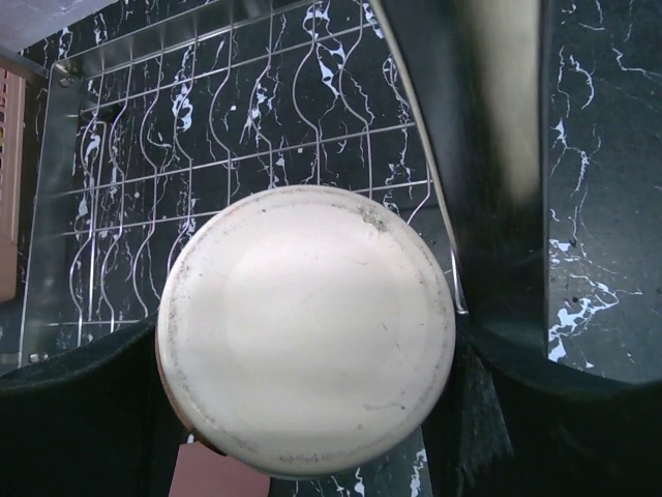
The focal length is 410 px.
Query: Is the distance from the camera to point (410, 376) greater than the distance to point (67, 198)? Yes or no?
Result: no
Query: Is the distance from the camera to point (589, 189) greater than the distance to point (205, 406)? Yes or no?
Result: yes
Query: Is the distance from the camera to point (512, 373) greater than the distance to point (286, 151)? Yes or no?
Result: no
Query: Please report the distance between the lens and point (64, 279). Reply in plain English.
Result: Point (64, 279) lies at roughly 440 mm from the camera.
